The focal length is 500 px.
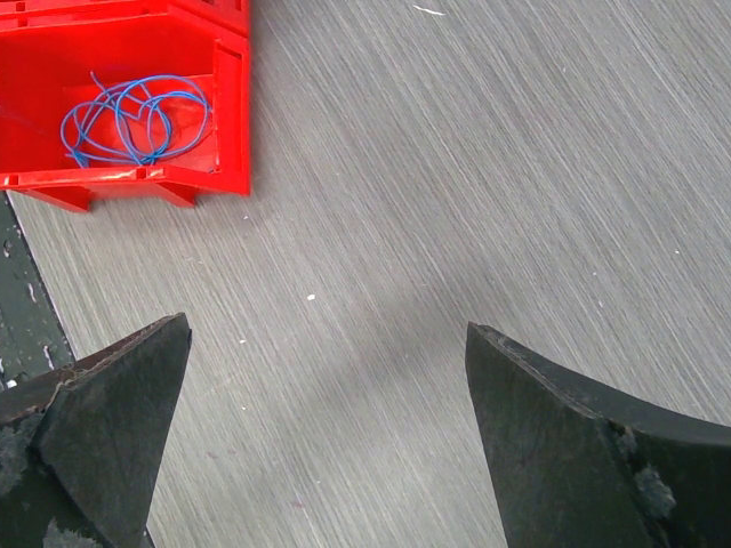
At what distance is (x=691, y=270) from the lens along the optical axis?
35.8cm

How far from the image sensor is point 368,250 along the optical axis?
372 millimetres

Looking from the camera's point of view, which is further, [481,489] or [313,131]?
[313,131]

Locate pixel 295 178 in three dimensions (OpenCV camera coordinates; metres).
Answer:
(-0.055, -0.074, 0.381)

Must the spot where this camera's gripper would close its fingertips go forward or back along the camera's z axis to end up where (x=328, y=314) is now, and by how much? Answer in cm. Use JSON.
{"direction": "forward", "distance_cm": 22.0}

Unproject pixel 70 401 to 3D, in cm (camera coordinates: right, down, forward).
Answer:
(-5.1, 2.2, 8.2)

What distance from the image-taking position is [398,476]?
354 mm

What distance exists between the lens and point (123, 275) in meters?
0.380

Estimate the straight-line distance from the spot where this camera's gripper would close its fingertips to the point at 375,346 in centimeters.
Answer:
21.9

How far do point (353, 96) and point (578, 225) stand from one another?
0.636ft

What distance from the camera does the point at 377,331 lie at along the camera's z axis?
365 mm

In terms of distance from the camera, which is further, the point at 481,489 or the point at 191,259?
the point at 191,259

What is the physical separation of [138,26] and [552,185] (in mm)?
311

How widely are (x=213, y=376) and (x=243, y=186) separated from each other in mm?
145

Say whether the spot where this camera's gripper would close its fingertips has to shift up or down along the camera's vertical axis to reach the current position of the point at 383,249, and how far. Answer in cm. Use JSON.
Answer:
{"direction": "up", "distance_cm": 3.6}

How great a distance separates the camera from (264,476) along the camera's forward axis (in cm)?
35.9

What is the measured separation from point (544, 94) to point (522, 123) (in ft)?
0.091

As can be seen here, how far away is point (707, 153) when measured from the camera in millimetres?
365

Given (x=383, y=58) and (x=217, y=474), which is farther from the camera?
(x=383, y=58)

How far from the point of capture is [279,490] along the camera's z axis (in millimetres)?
357

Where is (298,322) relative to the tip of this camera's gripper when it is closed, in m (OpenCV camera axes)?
(-0.038, 0.019, 0.220)

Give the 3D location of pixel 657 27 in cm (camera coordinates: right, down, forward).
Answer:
(21.5, -18.2, 37.7)

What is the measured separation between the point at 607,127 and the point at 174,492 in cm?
42.1

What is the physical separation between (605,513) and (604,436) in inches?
0.46

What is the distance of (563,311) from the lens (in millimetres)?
360
